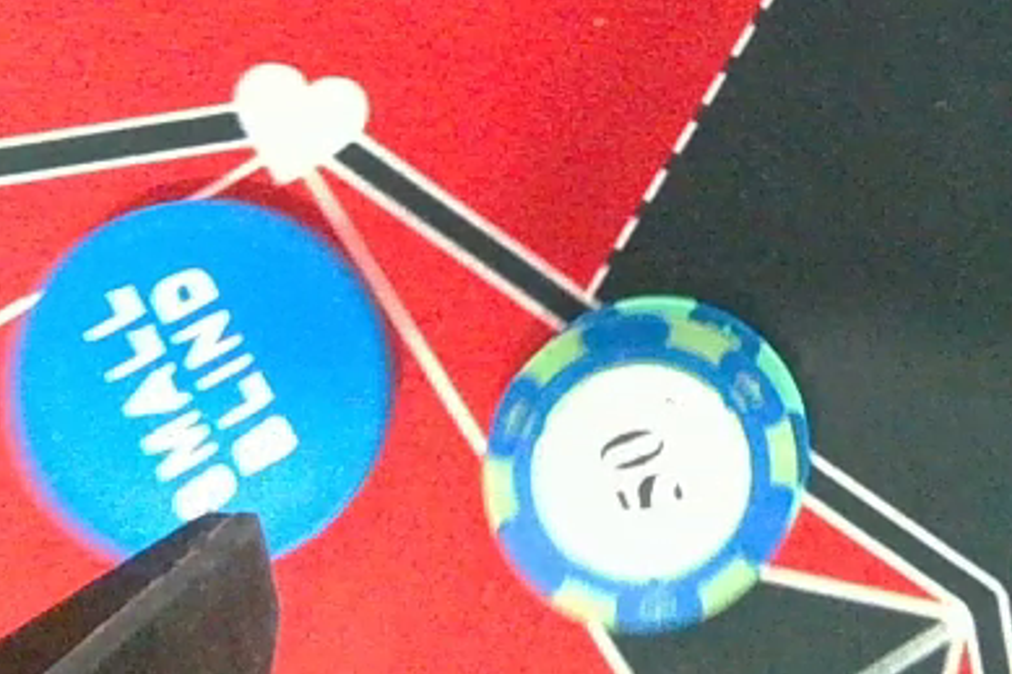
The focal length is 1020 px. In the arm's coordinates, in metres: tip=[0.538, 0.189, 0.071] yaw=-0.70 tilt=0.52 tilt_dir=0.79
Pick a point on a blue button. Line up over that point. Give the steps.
Blue button: at (199, 368)
Spot straight below the gripper: (634, 497)
Gap right in the image ≈ -0.055 m
Gap up in the image ≈ 0.016 m
Image right, in the arm's axes = (cos(yaw), sin(yaw)) = (cos(-0.70), sin(-0.70)) = (0.765, -0.644)
Image up, in the arm's axes = (-sin(yaw), cos(yaw)) = (0.644, 0.765)
Move = gap right × image right + gap up × image up = -0.055 × (0.765, -0.644) + 0.016 × (0.644, 0.765) = (-0.032, 0.048) m
New position = tip + move = (0.538, 0.189) + (-0.032, 0.048) = (0.506, 0.237) m
Distance to move = √((-0.032)² + 0.048²) = 0.058 m
Lined up before moving (within 0.02 m)? 0.058 ≥ 0.02, so no
